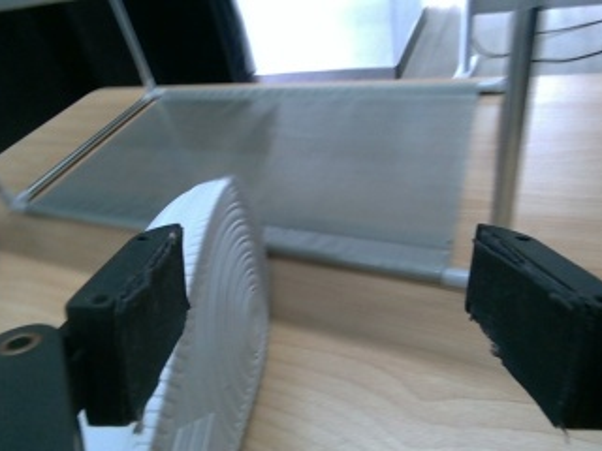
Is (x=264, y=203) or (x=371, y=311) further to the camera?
(x=264, y=203)

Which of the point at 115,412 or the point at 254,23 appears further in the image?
the point at 254,23

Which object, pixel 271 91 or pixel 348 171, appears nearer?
pixel 348 171

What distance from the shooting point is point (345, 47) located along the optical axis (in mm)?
1888

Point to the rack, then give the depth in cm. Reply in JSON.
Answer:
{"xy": [307, 170], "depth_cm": 38.4}

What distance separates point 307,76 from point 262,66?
0.264m

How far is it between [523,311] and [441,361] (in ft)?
0.561

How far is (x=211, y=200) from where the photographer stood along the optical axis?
0.206 metres

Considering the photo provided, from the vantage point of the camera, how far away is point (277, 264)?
0.307 metres

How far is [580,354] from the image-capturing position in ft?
0.204

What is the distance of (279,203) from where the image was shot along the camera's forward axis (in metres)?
0.355

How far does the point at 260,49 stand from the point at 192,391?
83.62 inches

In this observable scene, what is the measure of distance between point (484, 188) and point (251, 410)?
0.774 feet

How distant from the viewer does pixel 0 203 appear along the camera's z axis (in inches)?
18.04

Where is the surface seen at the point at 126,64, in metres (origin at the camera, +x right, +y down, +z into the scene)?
(-0.684, -0.632, 1.581)

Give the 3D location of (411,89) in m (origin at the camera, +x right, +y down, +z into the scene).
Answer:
(0.122, -0.151, 0.455)

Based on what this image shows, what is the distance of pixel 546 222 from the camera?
28.6 centimetres

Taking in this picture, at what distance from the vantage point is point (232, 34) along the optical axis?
173.9 centimetres
